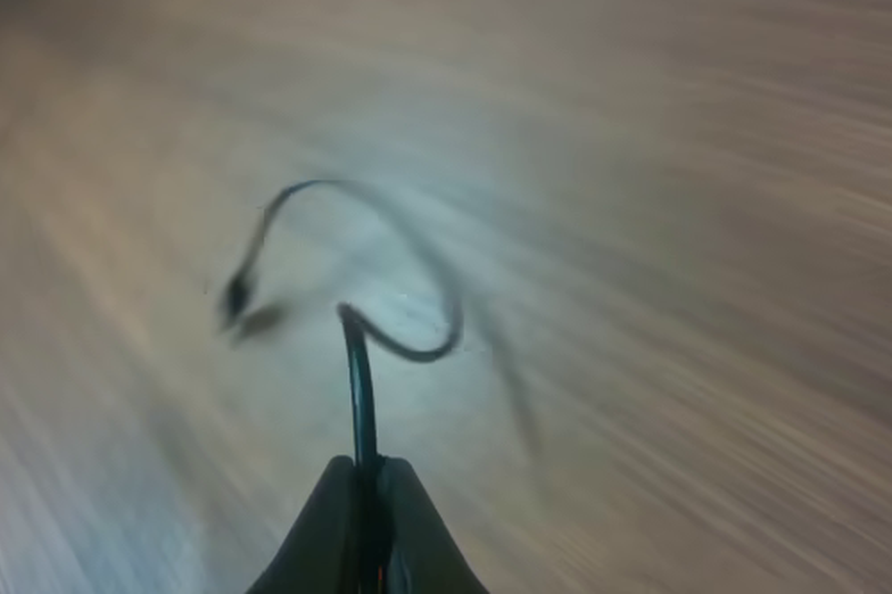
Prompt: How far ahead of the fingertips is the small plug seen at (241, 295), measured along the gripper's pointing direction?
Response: 7.1 inches

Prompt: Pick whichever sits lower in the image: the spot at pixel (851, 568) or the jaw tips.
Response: the spot at pixel (851, 568)

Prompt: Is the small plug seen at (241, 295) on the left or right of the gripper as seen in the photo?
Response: left

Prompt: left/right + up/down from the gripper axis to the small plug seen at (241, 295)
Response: left 2.6 inches, down 2.2 inches

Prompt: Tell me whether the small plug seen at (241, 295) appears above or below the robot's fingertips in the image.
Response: above

